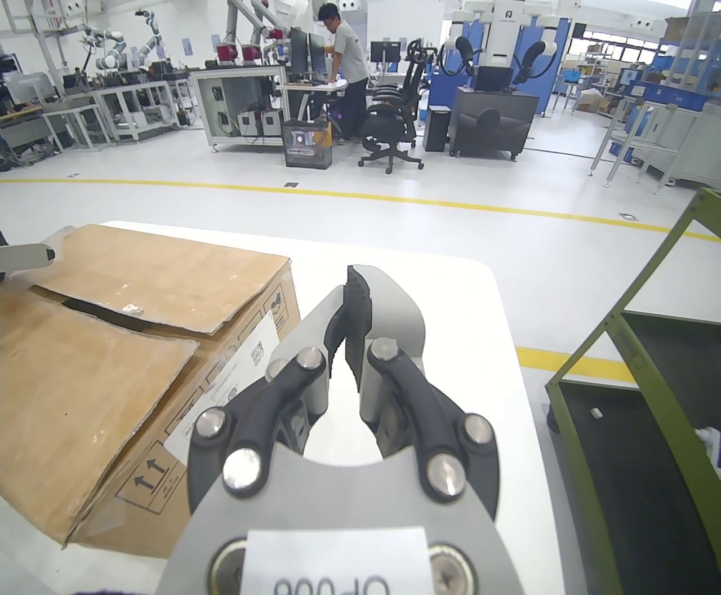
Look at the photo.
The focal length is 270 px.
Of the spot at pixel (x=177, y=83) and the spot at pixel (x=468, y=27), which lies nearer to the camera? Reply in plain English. It's the spot at pixel (x=468, y=27).
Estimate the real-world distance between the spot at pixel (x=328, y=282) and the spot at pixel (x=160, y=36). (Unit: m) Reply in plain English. They're about 6.14 m apart.
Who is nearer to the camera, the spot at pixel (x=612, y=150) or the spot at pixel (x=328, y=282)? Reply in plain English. Going with the spot at pixel (x=328, y=282).
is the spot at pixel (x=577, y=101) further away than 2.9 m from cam yep
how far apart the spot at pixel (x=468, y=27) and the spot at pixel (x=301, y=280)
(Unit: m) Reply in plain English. Roughly 3.83 m.
